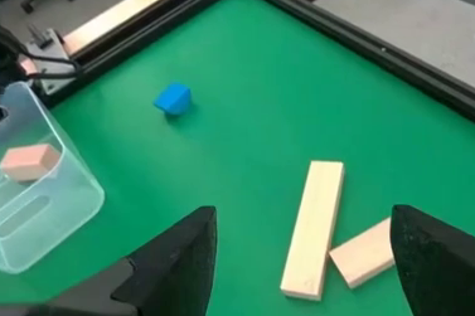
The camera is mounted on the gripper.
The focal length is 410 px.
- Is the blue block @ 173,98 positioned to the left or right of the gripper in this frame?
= left
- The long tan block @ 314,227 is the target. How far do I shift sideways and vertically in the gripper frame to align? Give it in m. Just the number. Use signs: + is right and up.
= (0.031, -0.116)
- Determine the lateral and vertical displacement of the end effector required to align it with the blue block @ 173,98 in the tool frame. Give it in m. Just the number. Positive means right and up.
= (-0.116, -0.052)
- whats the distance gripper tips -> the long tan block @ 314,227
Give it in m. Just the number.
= 0.225
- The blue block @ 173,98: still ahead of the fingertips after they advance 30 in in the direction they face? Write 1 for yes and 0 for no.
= 0
